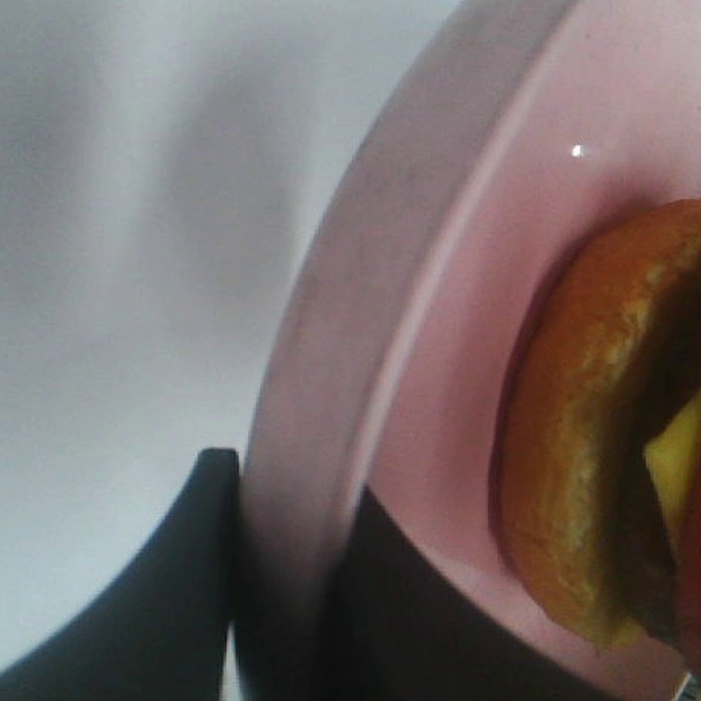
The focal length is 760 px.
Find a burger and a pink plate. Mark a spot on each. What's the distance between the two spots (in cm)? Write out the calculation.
Burger: pixel (626, 482), depth ≈ 13.9 cm
Pink plate: pixel (582, 92), depth ≈ 13.2 cm
Offset in the image plane ≈ 6.9 cm
Depth offset = 13.9 − 13.2 = 0.7 cm
Total distance = √(offset in the image plane² + depth offset²) = √(6.9² + 0.7²) = 6.9 cm
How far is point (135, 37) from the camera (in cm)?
20.4
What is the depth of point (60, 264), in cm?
19.9
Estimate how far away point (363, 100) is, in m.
0.261
